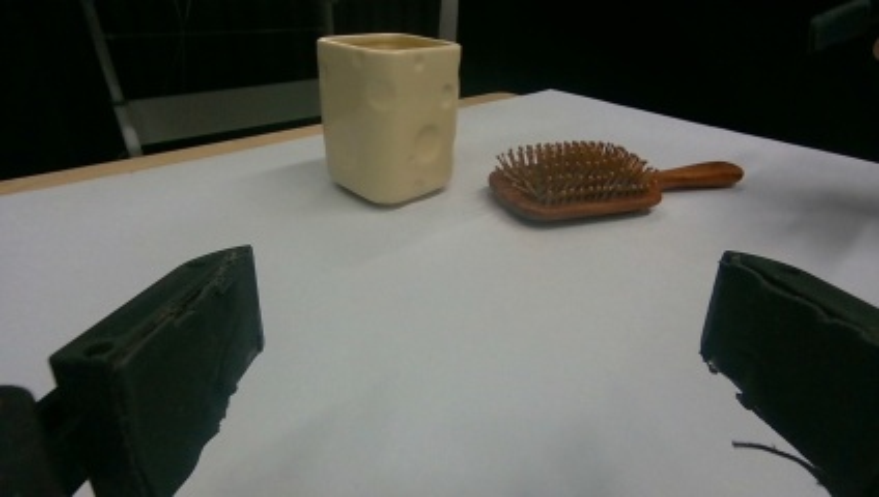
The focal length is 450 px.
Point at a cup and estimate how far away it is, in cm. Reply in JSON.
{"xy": [388, 114], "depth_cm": 29.8}
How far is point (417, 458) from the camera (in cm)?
16.7
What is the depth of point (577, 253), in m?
0.298
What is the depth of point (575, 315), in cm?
24.2
